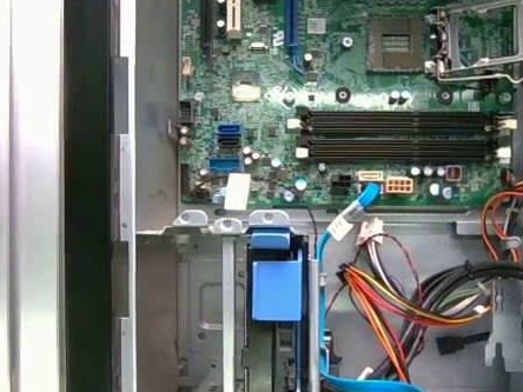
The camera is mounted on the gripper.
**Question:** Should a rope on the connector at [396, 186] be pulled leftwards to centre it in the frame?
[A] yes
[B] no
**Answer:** A

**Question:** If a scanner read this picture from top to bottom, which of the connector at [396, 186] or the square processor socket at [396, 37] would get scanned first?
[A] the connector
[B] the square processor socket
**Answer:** B

